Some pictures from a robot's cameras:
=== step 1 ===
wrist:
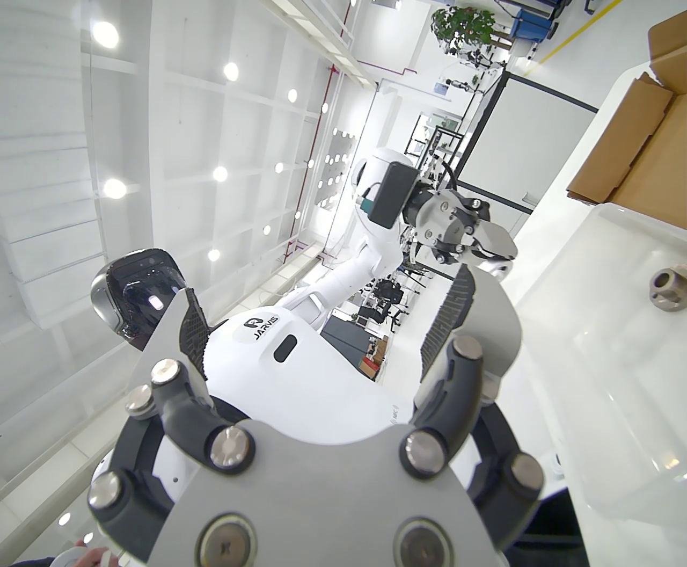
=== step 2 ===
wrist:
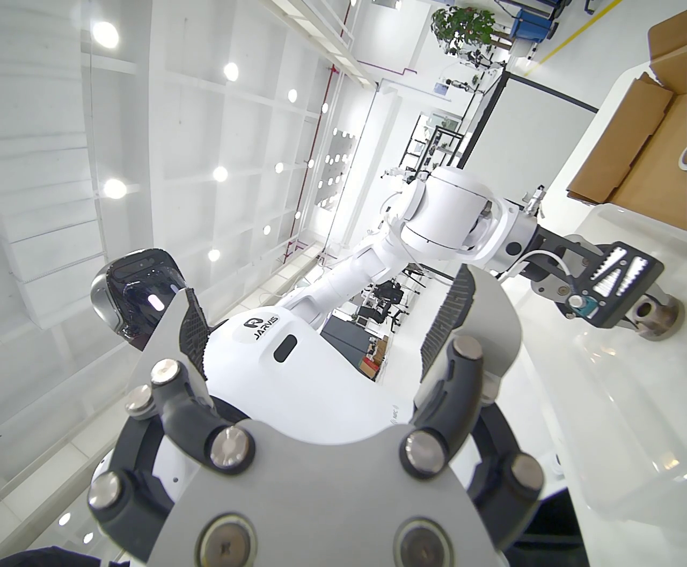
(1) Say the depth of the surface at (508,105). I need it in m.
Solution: About 0.80 metres
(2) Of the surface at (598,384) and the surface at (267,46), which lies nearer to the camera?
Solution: The surface at (598,384)
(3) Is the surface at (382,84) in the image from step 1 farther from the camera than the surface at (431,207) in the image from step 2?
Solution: Yes
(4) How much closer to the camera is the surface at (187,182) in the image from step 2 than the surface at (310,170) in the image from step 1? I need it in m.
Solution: 2.47 metres
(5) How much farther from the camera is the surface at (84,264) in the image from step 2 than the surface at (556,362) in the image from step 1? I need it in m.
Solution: 3.33 metres
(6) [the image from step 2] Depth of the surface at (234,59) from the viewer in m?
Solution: About 4.02 metres
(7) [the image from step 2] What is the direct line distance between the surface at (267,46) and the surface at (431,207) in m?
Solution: About 5.83 metres
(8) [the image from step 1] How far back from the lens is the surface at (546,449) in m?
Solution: About 0.35 metres
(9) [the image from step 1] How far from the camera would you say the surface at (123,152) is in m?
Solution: About 3.53 metres
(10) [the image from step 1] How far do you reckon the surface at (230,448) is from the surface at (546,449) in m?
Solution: About 0.49 metres
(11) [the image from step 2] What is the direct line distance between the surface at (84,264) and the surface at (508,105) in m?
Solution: About 5.13 metres
